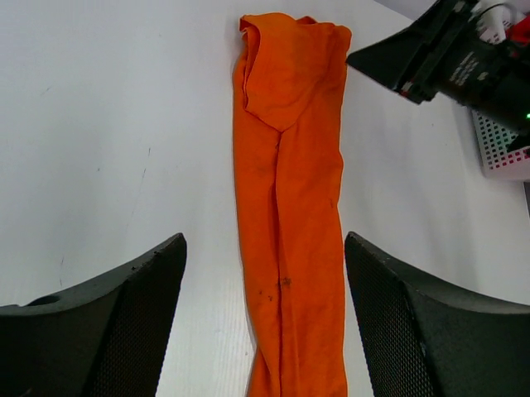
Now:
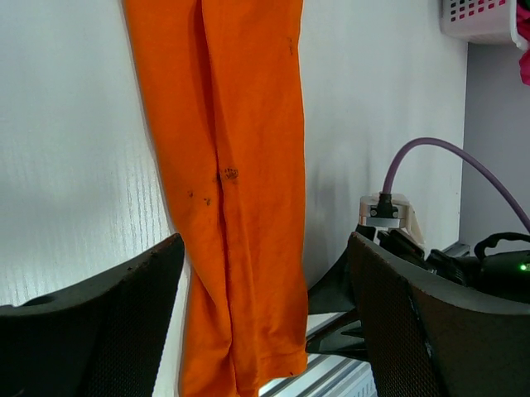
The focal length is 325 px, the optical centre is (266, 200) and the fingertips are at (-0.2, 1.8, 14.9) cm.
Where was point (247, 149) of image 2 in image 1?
[299, 267]
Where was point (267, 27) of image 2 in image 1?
[315, 193]
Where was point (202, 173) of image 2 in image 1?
[268, 279]
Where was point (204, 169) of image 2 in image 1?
[270, 277]
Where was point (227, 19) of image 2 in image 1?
[290, 190]
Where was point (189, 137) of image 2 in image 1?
[262, 258]
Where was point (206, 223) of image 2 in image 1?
[269, 312]
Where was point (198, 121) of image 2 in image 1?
[269, 249]
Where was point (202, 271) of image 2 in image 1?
[263, 346]
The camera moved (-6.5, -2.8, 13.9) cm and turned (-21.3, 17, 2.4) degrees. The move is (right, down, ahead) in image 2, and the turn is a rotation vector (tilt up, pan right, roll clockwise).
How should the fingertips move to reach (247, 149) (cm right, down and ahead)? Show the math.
Match in image 1: (299, 267)
Lens distortion: small
Without the rotation = (299, 267) rotated by (21.3, -17, -2.4) degrees = (201, 145)
Shift in x = 201 − 247 = -46 px
Pixels from centre = 201 − 266 = -65 px
Depth = (focal length × move right − pixels from centre × move ahead) / shift = (325 × (-6.5) − (-65) × 13.9) / (-46) = (-2112.5 − (-903.5)) / (-46) = -1209 / (-46) = 26.3 cm
Right of the camera = (x − centre x) × depth / focal length = (247 − 266) × 26.3 / 325 = -1.5 cm
Down from the camera = (y − centre y) × depth / focal length = (149 − 200) × 26.3 / 325 = -4.1 cm
Offset = (right, down, depth) − fingertips = (-1.5, -4.1, 26.3) − (-0.2, 1.8, 14.9) = (-1.3, -5.9, 11.4) cm
Between the fingers? no
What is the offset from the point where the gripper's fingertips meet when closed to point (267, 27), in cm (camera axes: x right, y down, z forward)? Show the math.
Match in image 1: (315, 193)
Lens distortion: small
Without the rotation = (315, 193) rotated by (21.3, -17, -2.4) degrees = (214, 64)
Shift in x = 214 − 267 = -53 px
Pixels from centre = 214 − 266 = -52 px
Depth = (focal length × move right − pixels from centre × move ahead) / shift = (325 × (-6.5) − (-52) × 13.9) / (-53) = (-2112.5 − (-722.8)) / (-53) = -1389.7 / (-53) = 26.2 cm
Right of the camera ≈ 0.1 cm
Down from the camera ≈ -14.1 cm
Offset = (right, down, depth) − fingertips = (0.1, -14.1, 26.2) − (-0.2, 1.8, 14.9) = (0.3, -15.9, 11.3) cm
Between the fingers? no
